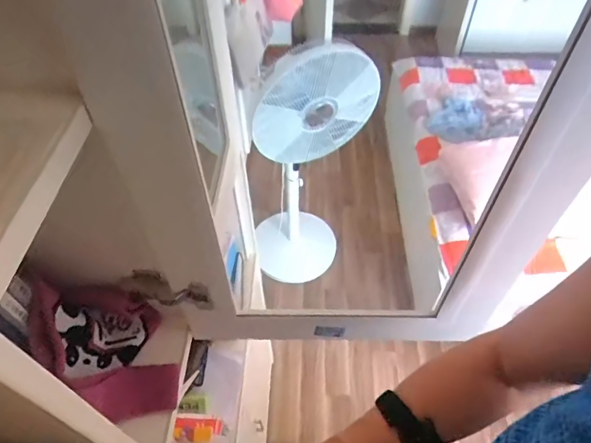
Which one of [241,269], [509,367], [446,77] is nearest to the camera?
[509,367]

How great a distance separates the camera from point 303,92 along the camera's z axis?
1257 mm

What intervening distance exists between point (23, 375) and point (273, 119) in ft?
3.756

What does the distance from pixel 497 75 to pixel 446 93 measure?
27.3 cm

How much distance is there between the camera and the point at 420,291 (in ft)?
5.468

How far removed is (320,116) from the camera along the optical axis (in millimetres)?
1364

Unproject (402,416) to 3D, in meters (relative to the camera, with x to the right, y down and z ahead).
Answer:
(0.107, 0.194, 0.423)

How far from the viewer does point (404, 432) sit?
41.7 centimetres

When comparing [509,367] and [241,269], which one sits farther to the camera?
[241,269]

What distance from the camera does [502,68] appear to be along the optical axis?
7.604 feet

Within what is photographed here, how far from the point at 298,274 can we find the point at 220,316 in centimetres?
159.7

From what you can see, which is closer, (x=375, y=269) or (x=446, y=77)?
(x=375, y=269)

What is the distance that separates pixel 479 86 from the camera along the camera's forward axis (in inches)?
87.35

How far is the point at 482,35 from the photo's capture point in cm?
232.7

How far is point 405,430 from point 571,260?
1428 mm

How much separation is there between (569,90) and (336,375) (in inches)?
58.32

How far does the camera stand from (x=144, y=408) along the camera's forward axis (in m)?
0.501

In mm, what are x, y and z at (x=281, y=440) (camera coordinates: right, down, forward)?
(-53, 810, 1560)

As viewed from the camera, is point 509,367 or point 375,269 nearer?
point 509,367

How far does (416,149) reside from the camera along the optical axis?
6.235 feet

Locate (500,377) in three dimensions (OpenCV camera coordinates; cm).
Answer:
(19.4, 14.8, 40.4)

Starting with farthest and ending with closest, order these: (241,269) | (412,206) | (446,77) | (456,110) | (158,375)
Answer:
(446,77)
(456,110)
(412,206)
(241,269)
(158,375)

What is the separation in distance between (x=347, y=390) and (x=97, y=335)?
1.272m
